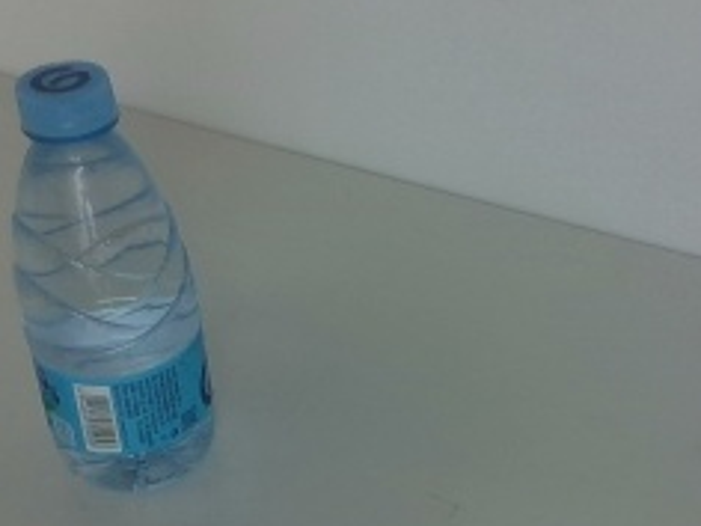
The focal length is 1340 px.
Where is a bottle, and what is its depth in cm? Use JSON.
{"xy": [102, 268], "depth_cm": 47.1}
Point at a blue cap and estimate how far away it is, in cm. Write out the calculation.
Location: (63, 90)
Edges: (20, 106), (114, 95)
Span in the image = sqrt((114 - 20)^2 + (106 - 95)^2) = 95 px
Actual span ≈ 3.1 cm
Distance from the camera = focal length * actual span / span in the image = 1340 * 3.1 / 95 = 43.7 cm
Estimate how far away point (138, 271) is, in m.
0.48
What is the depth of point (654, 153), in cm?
63.5
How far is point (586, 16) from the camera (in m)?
0.61
